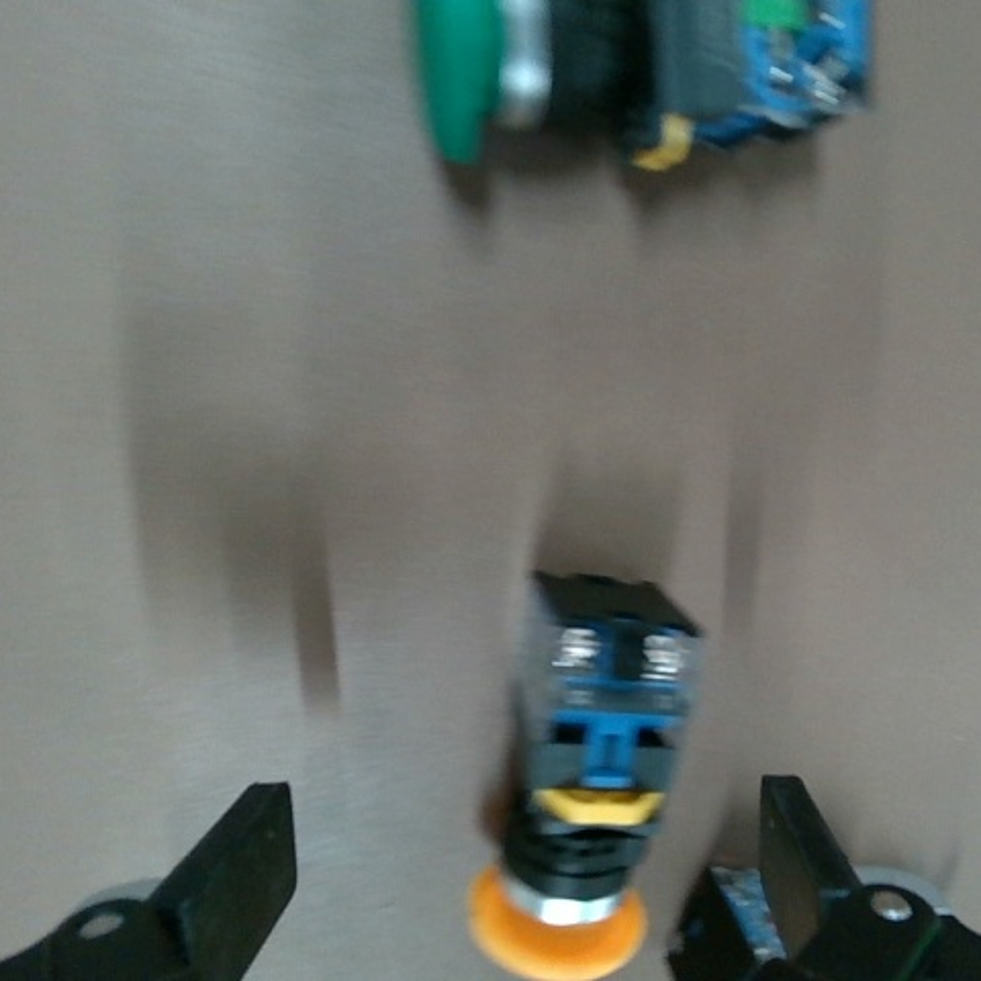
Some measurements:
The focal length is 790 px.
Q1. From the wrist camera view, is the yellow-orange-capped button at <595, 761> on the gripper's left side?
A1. Nope.

